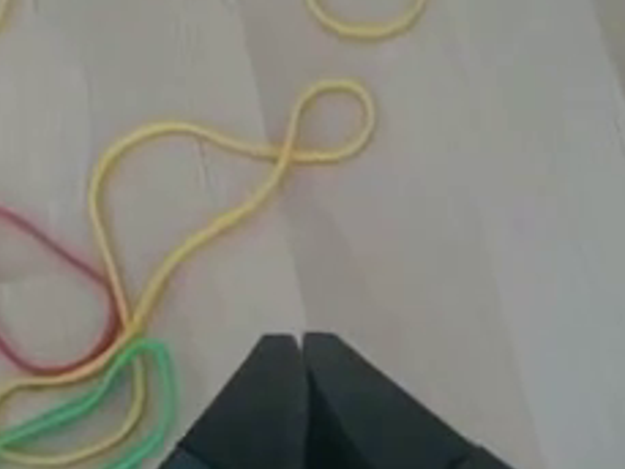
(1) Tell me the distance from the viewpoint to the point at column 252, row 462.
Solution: 7.3cm
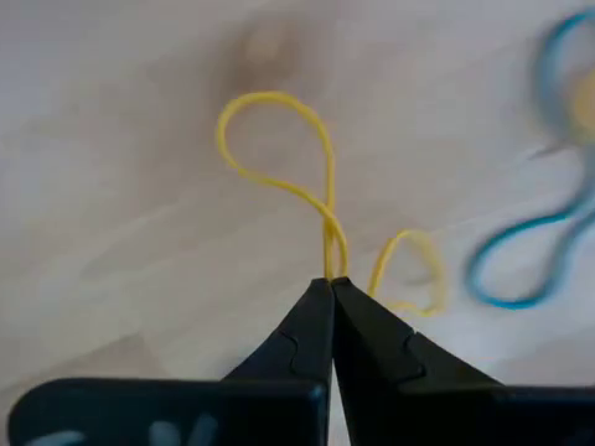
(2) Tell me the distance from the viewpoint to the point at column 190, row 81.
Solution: 13.8cm
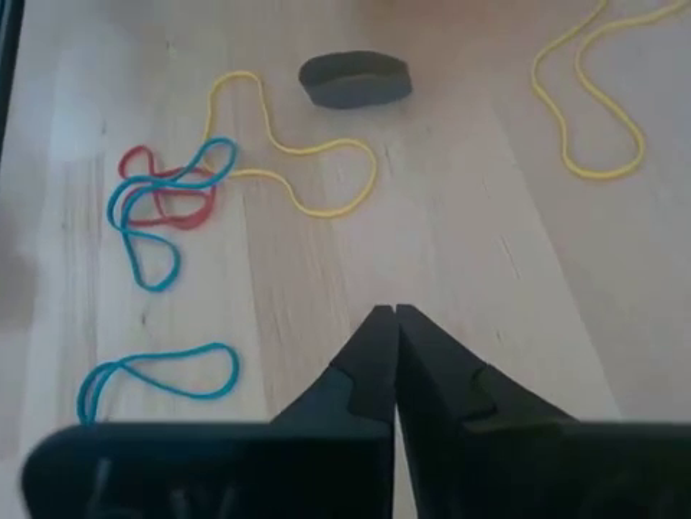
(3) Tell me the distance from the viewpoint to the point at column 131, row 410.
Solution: 22.9cm
